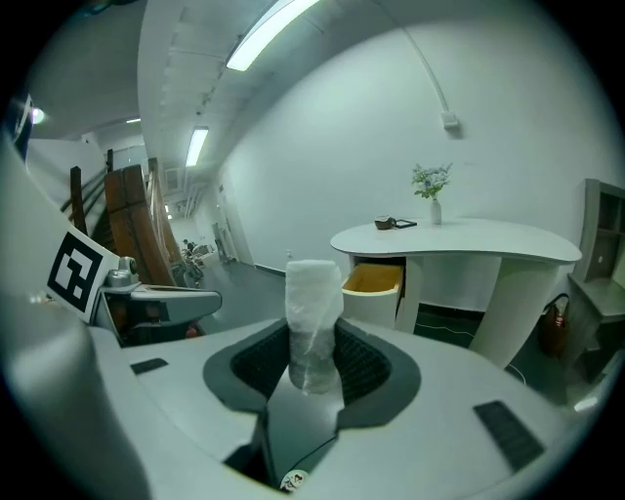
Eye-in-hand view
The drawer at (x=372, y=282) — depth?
around 71.2 cm

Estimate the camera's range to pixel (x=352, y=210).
around 114.7 cm

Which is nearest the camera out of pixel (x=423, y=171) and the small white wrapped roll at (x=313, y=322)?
the small white wrapped roll at (x=313, y=322)

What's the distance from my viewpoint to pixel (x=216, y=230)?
around 334.6 cm

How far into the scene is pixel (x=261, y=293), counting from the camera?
around 185.7 cm

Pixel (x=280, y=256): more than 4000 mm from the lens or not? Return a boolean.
false

